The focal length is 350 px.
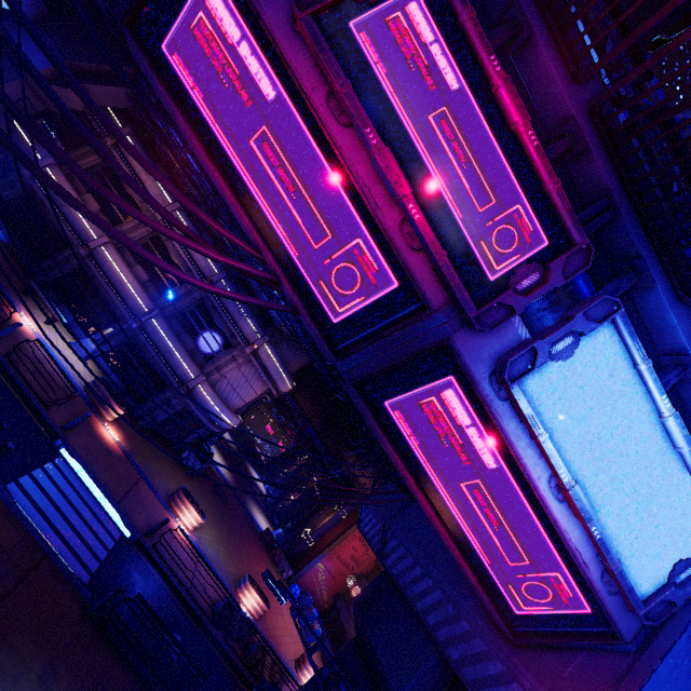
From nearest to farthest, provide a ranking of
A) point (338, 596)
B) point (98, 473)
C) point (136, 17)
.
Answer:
point (136, 17)
point (98, 473)
point (338, 596)

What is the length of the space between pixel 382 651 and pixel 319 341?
23.1 ft

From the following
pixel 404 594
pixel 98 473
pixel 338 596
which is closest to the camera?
pixel 404 594

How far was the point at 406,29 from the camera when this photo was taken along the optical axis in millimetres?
3406

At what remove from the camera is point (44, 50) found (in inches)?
157

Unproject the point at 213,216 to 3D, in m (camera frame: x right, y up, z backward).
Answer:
(-7.51, 7.32, -19.61)

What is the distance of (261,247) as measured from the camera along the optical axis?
14.4ft

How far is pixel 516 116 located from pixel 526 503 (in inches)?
175

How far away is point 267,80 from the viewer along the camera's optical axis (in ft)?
12.1

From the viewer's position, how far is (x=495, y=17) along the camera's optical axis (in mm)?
4398

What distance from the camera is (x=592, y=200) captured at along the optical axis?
464 centimetres

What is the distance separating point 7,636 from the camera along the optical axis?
750 centimetres

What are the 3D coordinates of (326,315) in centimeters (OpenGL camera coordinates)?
(-24, 38, -445)

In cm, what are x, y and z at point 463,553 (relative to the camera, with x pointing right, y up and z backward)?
(171, -300, -499)

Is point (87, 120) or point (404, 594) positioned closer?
point (404, 594)

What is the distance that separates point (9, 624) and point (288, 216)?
10908mm

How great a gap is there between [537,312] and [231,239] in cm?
415

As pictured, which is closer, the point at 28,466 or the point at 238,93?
the point at 238,93

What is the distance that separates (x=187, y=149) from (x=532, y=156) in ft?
52.2

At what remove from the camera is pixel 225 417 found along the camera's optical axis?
22.8m

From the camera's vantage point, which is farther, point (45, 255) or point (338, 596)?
point (338, 596)

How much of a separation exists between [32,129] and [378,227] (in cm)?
398

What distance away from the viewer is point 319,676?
7168mm
